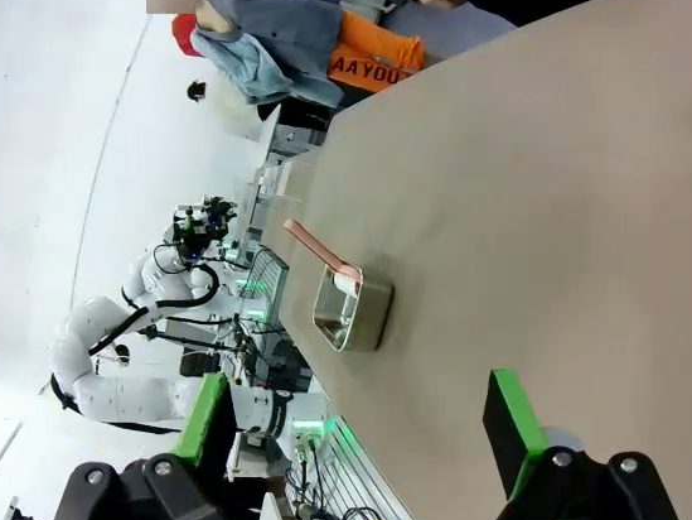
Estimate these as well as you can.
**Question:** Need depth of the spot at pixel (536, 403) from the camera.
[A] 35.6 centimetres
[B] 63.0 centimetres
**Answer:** A

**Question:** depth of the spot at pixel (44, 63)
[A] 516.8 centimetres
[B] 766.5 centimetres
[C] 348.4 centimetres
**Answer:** C

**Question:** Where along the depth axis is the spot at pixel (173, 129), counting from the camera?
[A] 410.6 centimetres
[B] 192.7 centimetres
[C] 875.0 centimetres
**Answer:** A

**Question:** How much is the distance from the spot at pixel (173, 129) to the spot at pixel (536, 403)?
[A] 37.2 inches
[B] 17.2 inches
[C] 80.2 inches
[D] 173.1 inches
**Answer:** D

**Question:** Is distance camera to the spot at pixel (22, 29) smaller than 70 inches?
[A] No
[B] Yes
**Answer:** A

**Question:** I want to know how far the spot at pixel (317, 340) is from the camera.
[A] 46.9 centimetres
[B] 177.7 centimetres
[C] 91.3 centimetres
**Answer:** C

